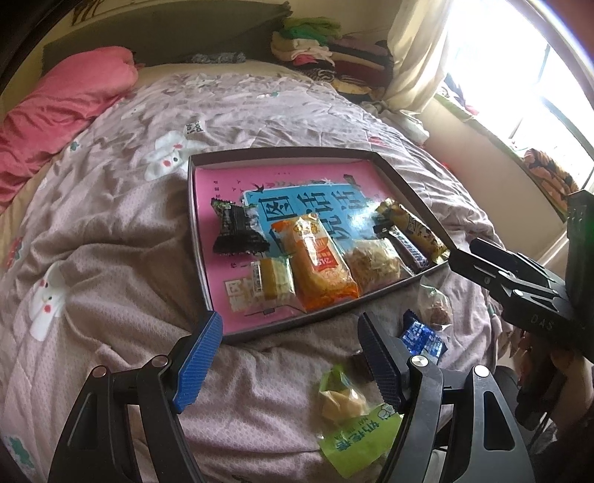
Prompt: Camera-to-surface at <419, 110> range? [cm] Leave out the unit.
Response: 120.1

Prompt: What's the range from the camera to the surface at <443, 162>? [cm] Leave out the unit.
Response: 139.3

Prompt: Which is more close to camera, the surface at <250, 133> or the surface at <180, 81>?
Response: surface at <250, 133>

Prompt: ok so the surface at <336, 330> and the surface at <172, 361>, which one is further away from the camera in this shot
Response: surface at <336, 330>

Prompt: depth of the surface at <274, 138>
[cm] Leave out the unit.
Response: 38.5

